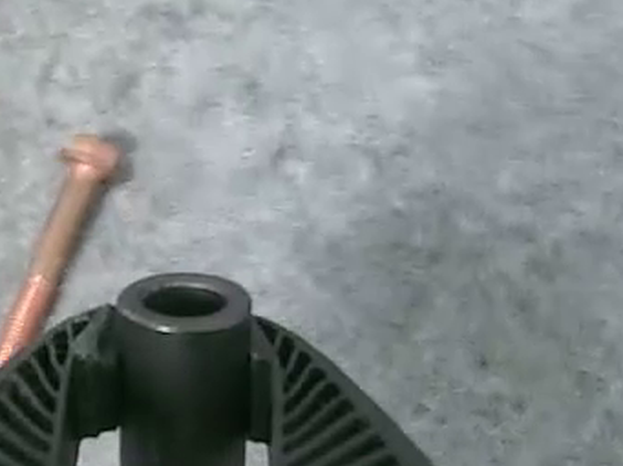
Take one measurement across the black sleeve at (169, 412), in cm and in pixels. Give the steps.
Real size ≈ 1.9 cm
Endpoints: (119, 412), (251, 412)
Apparent size = 251 - 119 = 132 px
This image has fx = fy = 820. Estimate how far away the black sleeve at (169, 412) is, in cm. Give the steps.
Depth = focal length * real size / apparent size = 820 * 1.9 / 132 = 11.8 cm
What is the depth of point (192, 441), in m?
0.117
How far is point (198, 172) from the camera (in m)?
0.255
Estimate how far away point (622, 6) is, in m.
0.254
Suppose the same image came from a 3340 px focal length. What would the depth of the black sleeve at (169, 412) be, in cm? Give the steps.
Depth = focal length * real size / apparent size = 3340 * 1.9 / 132 = 48.1 cm
